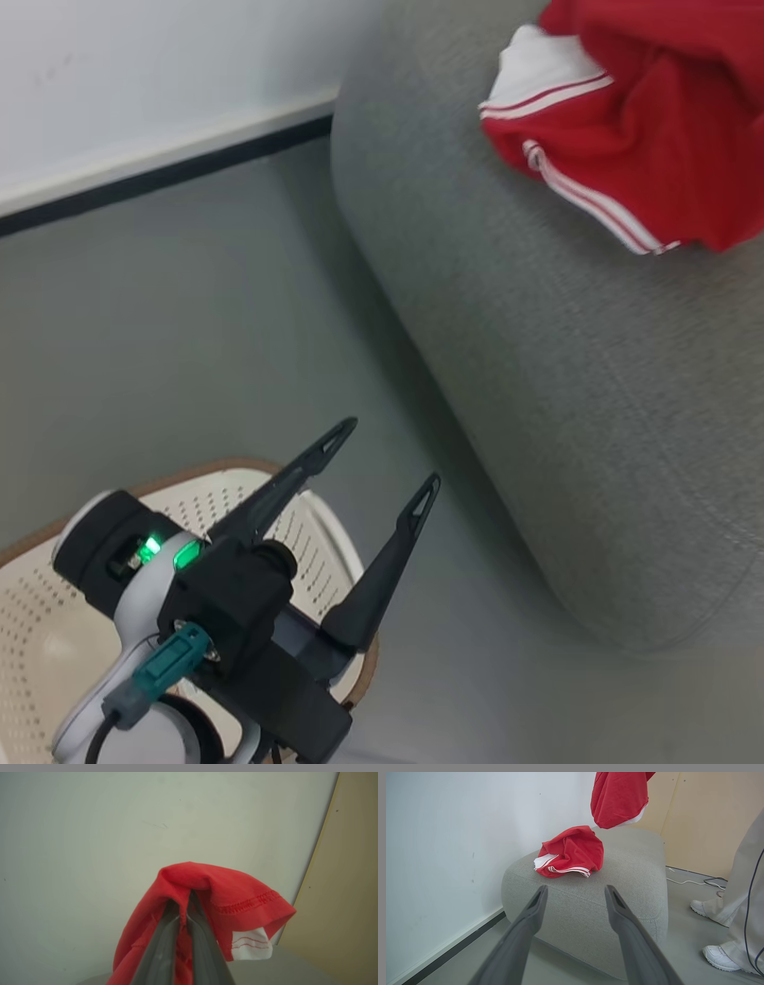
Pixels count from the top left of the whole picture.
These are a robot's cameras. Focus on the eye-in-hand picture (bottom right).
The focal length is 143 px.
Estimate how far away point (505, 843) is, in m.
0.603
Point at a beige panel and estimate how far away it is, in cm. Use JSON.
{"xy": [705, 816], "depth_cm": 115.2}
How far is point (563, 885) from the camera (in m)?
0.417
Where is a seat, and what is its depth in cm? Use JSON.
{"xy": [586, 905], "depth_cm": 38.3}
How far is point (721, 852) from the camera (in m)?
1.190
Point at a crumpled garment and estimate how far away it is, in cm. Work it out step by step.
Pixel: (572, 852)
Endpoints: (568, 828), (568, 872)
Apparent span = 872 - 828 = 44 px
Real span ≈ 12.7 cm
Depth = focal length · real span / apparent span = 143 · 12.7 / 44 = 41.3 cm
